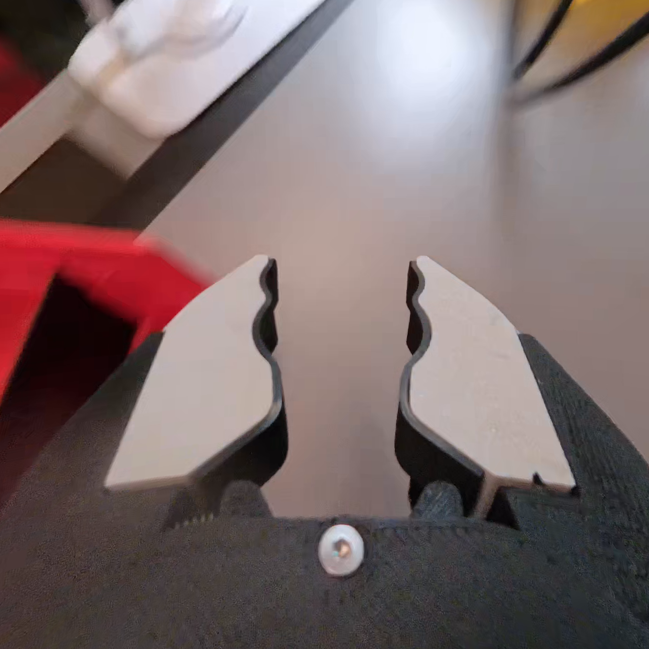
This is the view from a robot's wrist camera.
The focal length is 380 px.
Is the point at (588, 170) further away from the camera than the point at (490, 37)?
No.

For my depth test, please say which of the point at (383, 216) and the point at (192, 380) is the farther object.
The point at (383, 216).

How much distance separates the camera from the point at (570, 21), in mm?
266mm.

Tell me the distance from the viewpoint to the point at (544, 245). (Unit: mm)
234mm.

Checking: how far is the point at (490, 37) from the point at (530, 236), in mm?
175mm.

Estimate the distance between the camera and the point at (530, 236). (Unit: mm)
238mm.

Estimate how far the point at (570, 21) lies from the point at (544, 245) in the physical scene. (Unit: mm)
194mm.

